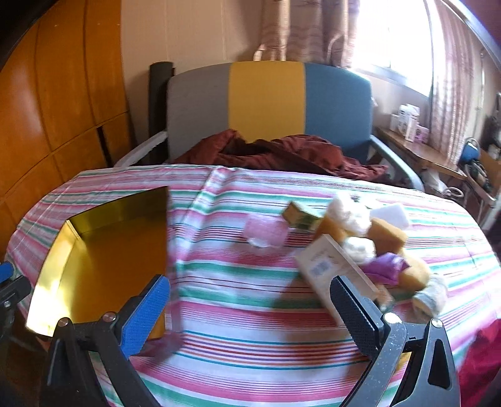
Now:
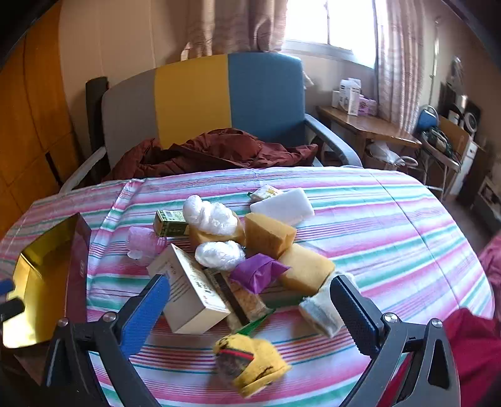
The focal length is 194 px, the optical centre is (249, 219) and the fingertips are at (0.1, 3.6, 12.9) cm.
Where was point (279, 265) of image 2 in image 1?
[405, 263]
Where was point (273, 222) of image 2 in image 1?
[394, 228]
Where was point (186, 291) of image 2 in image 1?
[354, 280]
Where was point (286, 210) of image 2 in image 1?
[393, 220]
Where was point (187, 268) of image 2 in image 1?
[346, 259]
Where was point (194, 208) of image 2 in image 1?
[342, 204]
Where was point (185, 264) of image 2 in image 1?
[344, 255]
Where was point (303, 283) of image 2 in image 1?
[417, 280]
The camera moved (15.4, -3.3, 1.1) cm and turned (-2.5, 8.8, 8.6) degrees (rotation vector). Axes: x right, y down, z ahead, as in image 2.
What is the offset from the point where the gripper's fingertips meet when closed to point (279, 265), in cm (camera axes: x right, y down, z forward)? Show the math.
Match in image 1: (405, 263)
Lens distortion: too large to triangulate
Estimated depth ~ 21.8 cm
Right of the camera ~ 3.5 cm
Down from the camera ~ 5.4 cm
From the fingertips = (right, down, depth) - fingertips = (3.5, 5.4, 21.8) - (0.1, 3.6, 12.9) = (3.4, 1.8, 8.9) cm
If I closed now, would that point be between the fingertips? no
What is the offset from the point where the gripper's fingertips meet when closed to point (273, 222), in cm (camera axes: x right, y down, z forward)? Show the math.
Match in image 1: (394, 228)
Lens distortion: too large to triangulate
Estimated depth ~ 26.2 cm
Right of the camera = (x - centre x) * depth / focal length = (273 - 249) * 26.2 / 194 = 3.2 cm
Down from the camera = (y - centre y) * depth / focal length = (222 - 219) * 26.2 / 194 = 0.4 cm
From the fingertips = (right, down, depth) - fingertips = (3.2, 0.4, 26.2) - (0.1, 3.6, 12.9) = (3.1, -3.2, 13.3) cm
If I closed now, would that point be between the fingertips? no
